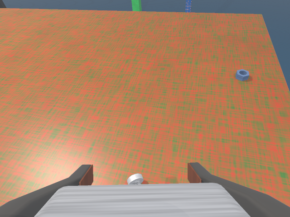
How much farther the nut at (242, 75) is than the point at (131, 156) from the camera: 0.066 meters.
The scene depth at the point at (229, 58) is 0.323 meters.
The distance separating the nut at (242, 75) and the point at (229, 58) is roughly 0.057 meters.
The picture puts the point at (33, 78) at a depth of 0.324 meters.
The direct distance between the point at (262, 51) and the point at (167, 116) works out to 0.218 meters.
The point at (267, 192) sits 0.177 meters from the camera.
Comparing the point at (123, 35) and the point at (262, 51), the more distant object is the point at (123, 35).
